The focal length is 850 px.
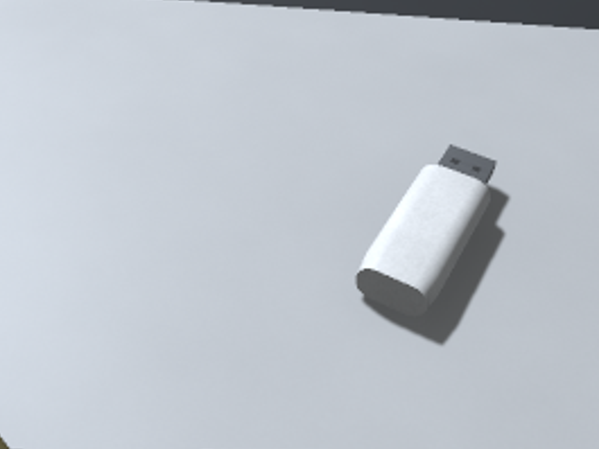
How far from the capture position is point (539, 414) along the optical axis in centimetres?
17.6

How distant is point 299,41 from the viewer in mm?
259

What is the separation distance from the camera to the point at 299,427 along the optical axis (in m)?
0.167

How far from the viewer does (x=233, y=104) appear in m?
0.235

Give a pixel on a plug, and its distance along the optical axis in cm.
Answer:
(428, 233), 19.3 cm

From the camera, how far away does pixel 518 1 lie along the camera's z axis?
28.6 centimetres
